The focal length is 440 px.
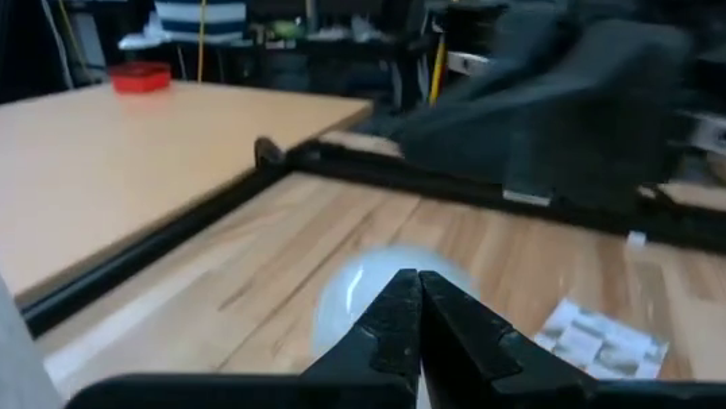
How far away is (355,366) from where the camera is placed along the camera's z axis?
2.35 inches

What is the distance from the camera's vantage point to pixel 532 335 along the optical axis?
32.0cm

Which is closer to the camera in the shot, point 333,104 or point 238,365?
point 238,365

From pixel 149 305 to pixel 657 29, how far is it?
369 mm

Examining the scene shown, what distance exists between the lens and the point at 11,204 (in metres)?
0.529

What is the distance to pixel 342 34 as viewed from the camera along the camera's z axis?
213.9 cm

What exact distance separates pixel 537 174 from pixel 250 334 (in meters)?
0.253

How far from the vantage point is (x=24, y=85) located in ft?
10.904

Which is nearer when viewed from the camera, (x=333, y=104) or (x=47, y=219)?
(x=47, y=219)

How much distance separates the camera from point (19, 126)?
834 millimetres

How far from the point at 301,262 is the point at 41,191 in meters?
0.400

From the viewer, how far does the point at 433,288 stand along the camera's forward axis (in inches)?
3.59

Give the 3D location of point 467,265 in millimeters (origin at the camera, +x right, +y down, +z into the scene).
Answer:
(97, 56, 404)

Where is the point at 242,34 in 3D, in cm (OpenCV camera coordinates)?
(-62.2, -87.5, 226.6)

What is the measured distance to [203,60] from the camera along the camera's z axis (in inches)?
87.73

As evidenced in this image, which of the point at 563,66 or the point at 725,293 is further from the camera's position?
the point at 725,293

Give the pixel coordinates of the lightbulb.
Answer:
(351, 298)

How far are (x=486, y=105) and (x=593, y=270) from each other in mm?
319
